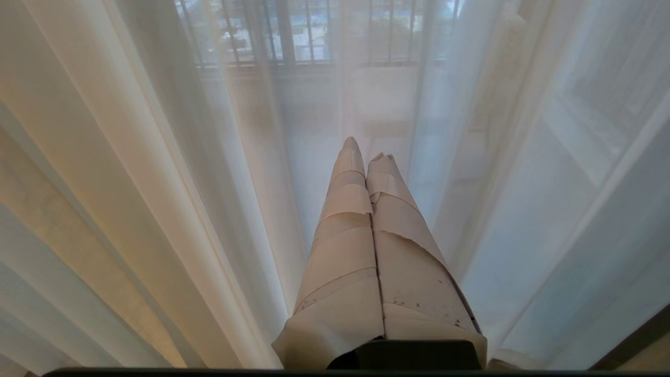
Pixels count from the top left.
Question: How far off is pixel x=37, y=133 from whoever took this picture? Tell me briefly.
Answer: Measured from the camera, pixel x=37, y=133 is 18.1 inches away.

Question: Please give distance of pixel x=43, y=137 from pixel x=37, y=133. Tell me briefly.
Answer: The 3D distance between pixel x=43, y=137 and pixel x=37, y=133 comes to 0.3 inches.

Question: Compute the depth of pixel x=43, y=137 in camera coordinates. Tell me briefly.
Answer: Pixel x=43, y=137 is at a depth of 18.4 inches.

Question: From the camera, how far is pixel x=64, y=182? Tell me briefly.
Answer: Looking through the camera, pixel x=64, y=182 is about 20.4 inches away.

